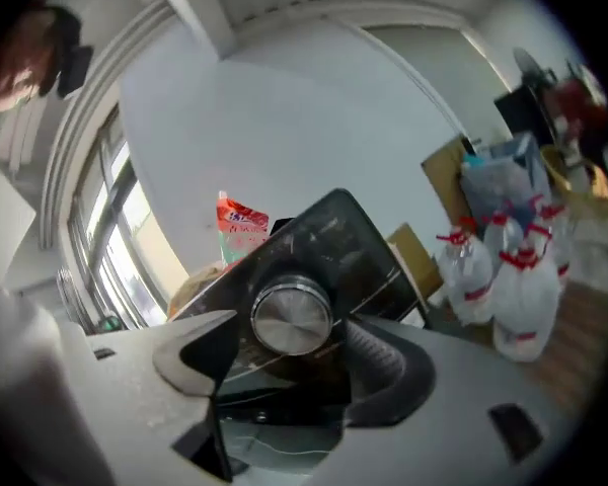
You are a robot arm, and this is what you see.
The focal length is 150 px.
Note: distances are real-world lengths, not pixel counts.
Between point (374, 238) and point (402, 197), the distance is 95 cm.
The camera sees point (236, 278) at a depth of 10 cm.
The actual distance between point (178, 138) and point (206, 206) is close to 61 cm.
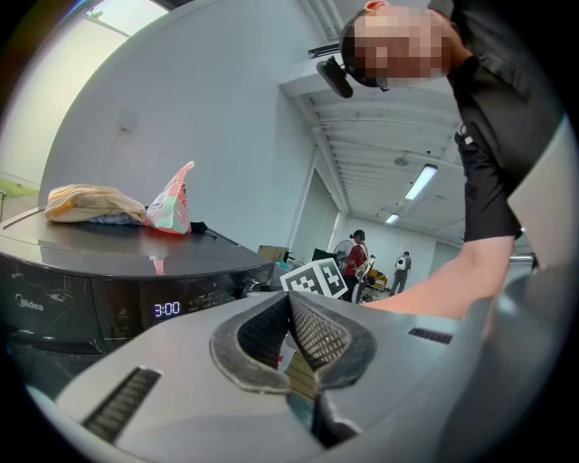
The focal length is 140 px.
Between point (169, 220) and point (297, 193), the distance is 172 cm.
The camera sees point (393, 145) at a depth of 157 cm.
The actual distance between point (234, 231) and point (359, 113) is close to 204 cm.
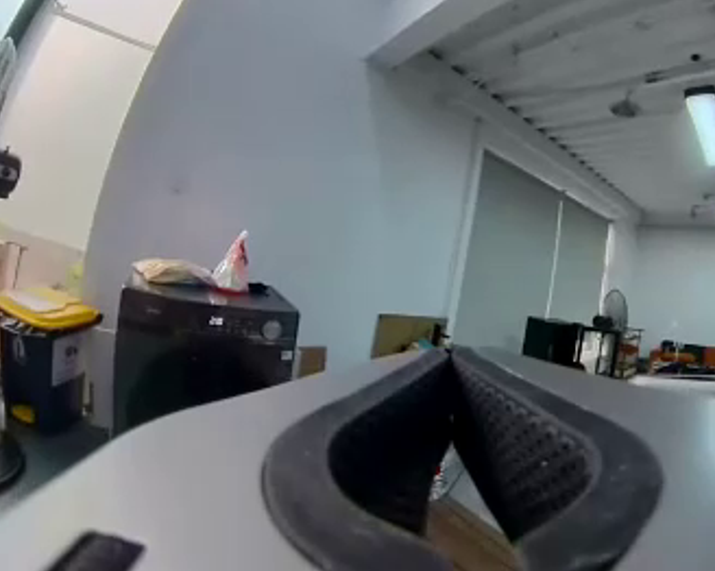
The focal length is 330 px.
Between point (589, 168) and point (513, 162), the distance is 129 cm.
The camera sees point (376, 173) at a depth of 210 cm.
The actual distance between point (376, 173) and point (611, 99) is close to 194 cm.
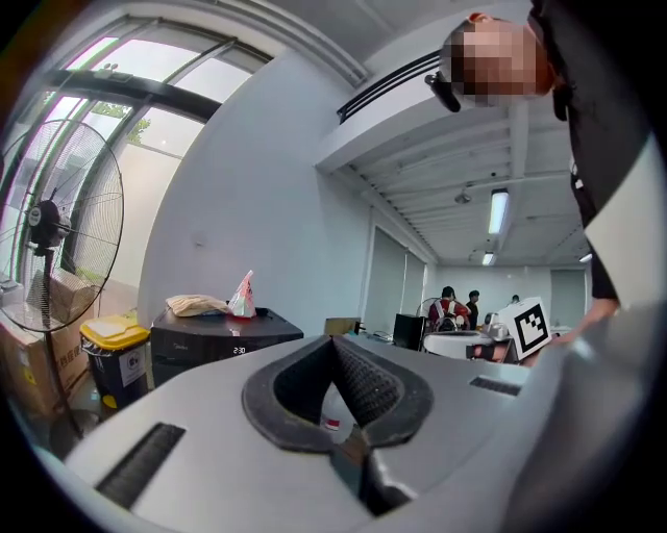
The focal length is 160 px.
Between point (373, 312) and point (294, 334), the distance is 224 cm.
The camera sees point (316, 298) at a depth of 165 cm.
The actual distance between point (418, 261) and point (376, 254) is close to 225 cm.
